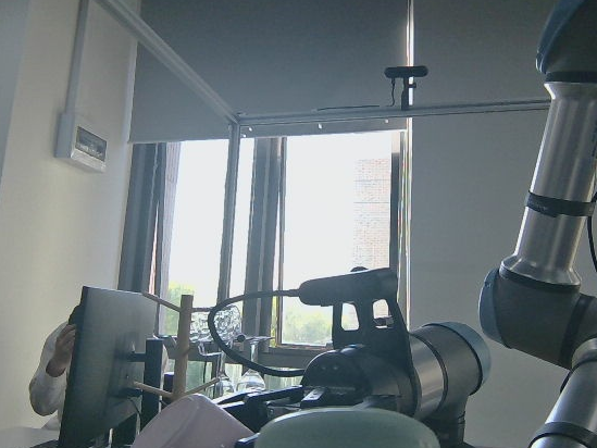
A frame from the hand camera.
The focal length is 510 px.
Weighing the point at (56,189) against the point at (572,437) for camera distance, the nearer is the point at (572,437).
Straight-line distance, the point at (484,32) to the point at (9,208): 257 cm.
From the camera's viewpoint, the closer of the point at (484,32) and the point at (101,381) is the point at (101,381).
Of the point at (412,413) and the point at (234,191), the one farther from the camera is the point at (234,191).
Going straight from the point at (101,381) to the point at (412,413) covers 90 cm.
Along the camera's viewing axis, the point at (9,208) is 241 cm out.
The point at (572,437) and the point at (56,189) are 279 cm apart.
